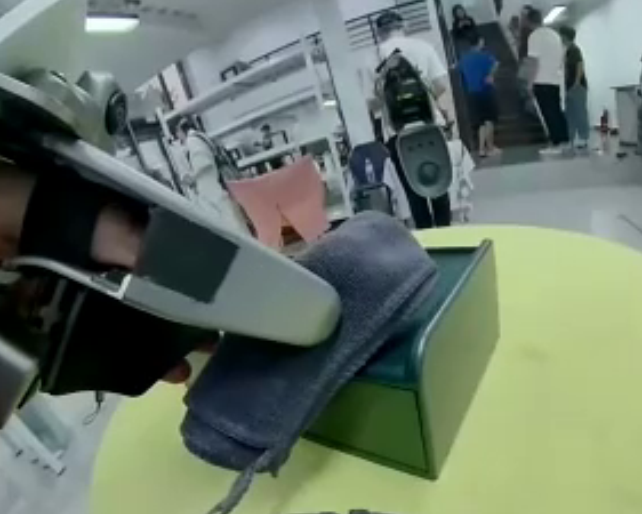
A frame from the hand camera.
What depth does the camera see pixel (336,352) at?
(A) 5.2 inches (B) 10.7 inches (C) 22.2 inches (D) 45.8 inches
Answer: A
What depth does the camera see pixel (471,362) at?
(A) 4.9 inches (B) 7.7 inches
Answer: B
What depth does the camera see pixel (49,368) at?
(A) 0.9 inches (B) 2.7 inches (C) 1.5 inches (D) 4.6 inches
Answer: D
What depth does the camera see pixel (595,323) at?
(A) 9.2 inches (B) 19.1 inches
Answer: A
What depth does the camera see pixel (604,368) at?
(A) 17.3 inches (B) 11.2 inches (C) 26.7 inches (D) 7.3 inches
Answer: D
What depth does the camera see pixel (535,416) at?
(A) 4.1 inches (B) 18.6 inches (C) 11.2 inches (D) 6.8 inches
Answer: D
